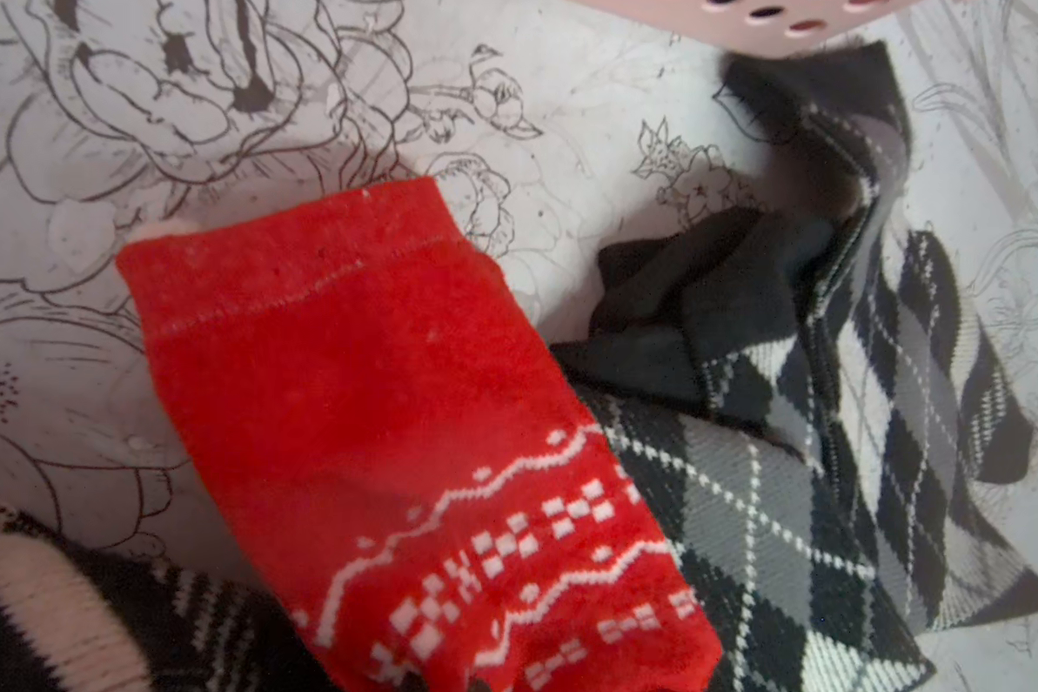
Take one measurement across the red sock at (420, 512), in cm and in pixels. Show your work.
True size ≈ 6.6 cm
Endpoints: (274, 591), (592, 420)
Size in pixels = √((592 - 274)² + (591 - 420)²) = 361 px
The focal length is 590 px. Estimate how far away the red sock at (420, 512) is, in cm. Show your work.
Distance = focal length · true size / size in pixels = 590 · 6.6 / 361 = 10.8 cm
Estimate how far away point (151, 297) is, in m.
0.098
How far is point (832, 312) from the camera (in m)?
0.159
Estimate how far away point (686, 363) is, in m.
0.142
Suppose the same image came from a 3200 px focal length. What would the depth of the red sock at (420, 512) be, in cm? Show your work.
Distance = focal length · true size / size in pixels = 3200 · 6.6 / 361 = 58.5 cm
